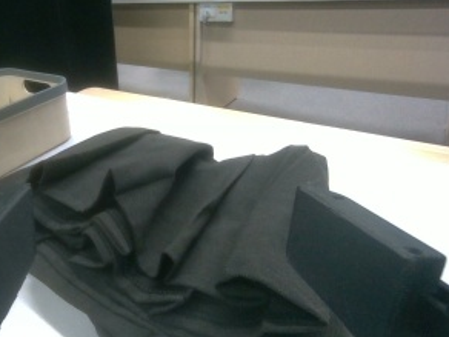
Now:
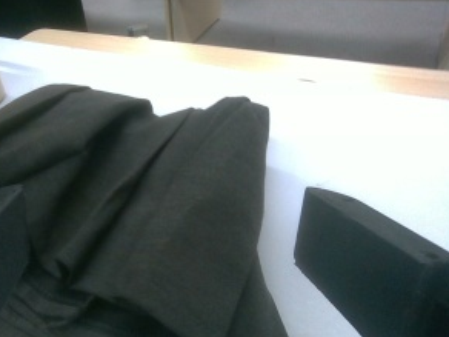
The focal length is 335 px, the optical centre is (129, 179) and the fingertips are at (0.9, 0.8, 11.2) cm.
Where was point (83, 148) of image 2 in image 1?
[174, 173]
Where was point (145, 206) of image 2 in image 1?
[227, 224]
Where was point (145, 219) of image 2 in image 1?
[235, 230]
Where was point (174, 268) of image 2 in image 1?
[278, 258]
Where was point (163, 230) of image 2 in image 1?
[261, 232]
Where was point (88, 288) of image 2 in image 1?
[186, 283]
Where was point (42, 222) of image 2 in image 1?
[143, 225]
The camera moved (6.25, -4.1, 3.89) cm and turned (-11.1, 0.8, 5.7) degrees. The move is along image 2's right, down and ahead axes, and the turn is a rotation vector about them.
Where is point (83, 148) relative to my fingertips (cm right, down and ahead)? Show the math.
Match in image 1: (174, 173)
Lens distortion: small
Without the rotation = (174, 173) rotated by (11.1, -0.8, -5.7) degrees = (166, 103)
Parallax in x = 166 - 83 = 83 px
Pixels from centre = 166 - 129 = 37 px
Depth = (focal length * move right - pixels from centre * move ahead) / parallax = (335 * 6.25 - 37 * 3.89) / 83 = (2093.75 - 143.93) / 83 = 1949.82 / 83 = 23.5 cm
Right of the camera = (x - centre x) * depth / focal length = (83 - 129) * 23.5 / 335 = -3.2 cm
Down from the camera = (y - centre y) * depth / focal length = (148 - 179) * 23.5 / 335 = -2.2 cm
Offset = (right, down, depth) - fingertips = (-3.2, -2.2, 23.5) - (0.9, 0.8, 11.2) = (-4.1, -3.0, 12.3) cm
Between the fingers? no
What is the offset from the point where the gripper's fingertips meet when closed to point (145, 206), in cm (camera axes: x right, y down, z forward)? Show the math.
Match in image 1: (227, 224)
Lens distortion: small
Without the rotation = (227, 224) rotated by (11.1, -0.8, -5.7) degrees = (222, 149)
Parallax in x = 222 - 145 = 77 px
Pixels from centre = 222 - 129 = 93 px
Depth = (focal length * move right - pixels from centre * move ahead) / parallax = (335 * 6.25 - 93 * 3.89) / 77 = (2093.75 - 361.77) / 77 = 1731.98 / 77 = 22.5 cm
Right of the camera = (x - centre x) * depth / focal length = (145 - 129) * 22.5 / 335 = 1.1 cm
Down from the camera = (y - centre y) * depth / focal length = (206 - 179) * 22.5 / 335 = 1.8 cm
Offset = (right, down, depth) - fingertips = (1.1, 1.8, 22.5) - (0.9, 0.8, 11.2) = (0.2, 1.0, 11.3) cm
Between the fingers? no
